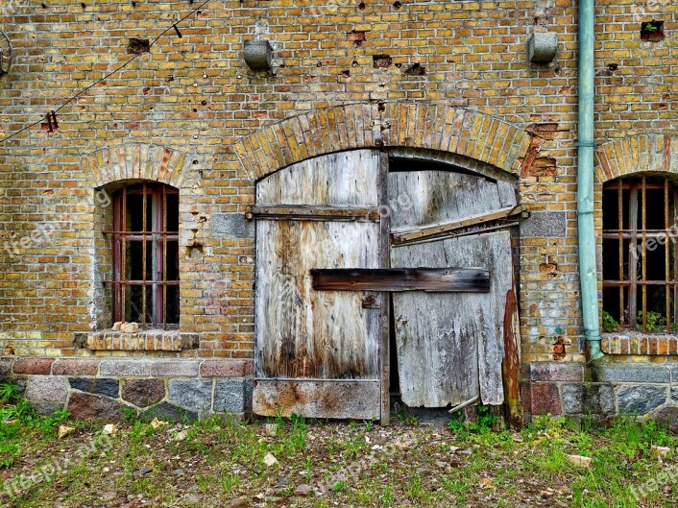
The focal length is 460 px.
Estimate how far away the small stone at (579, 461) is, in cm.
367.8
